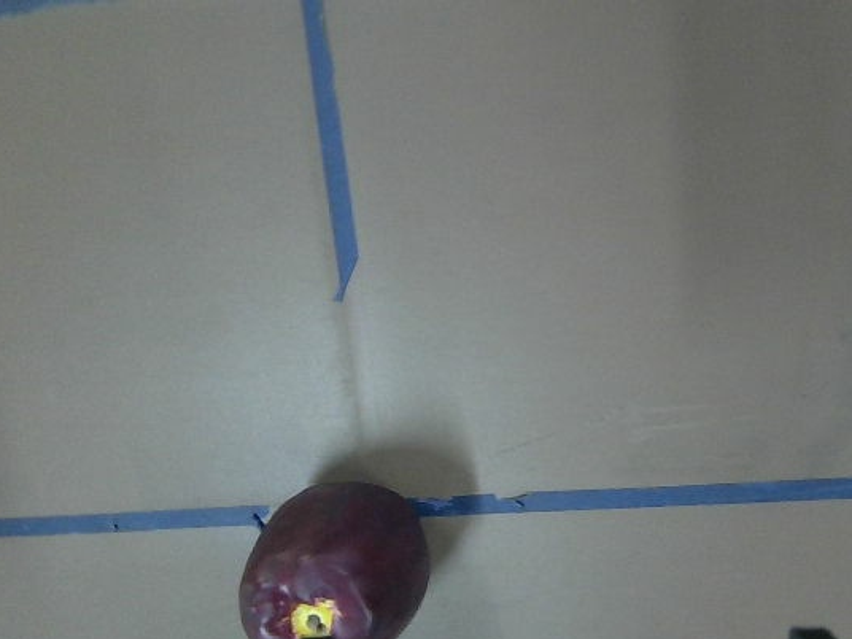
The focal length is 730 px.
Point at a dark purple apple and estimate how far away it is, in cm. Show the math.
Location: (339, 560)
Edge pixels: (245, 568), (427, 584)
Span in pixels = sqrt((427 - 245)^2 + (584 - 568)^2) = 183 px
Actual span ≈ 7.3 cm
Distance from the camera = focal length * actual span / span in pixels = 730 * 7.3 / 183 = 29.1 cm
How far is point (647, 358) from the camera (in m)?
0.315
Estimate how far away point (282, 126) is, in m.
0.306
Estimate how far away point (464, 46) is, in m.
0.292
